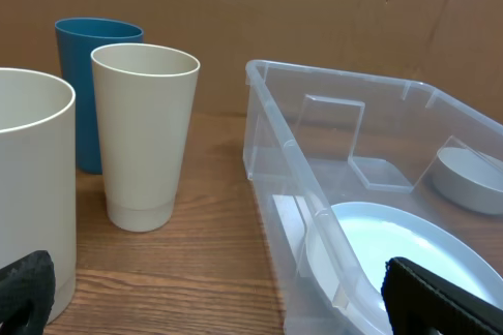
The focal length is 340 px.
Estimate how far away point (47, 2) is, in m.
0.519
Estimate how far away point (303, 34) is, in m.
0.558
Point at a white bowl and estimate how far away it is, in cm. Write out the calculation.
Location: (485, 186)
Opposite edges: (473, 210), (491, 157)
Span in pixels = sqrt((491 - 473)**2 + (210 - 157)**2) = 56 px
Actual span ~ 6.7 cm
Depth = focal length * actual span / span in pixels = 340 * 6.7 / 56 = 40.7 cm
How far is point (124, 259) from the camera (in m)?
0.303
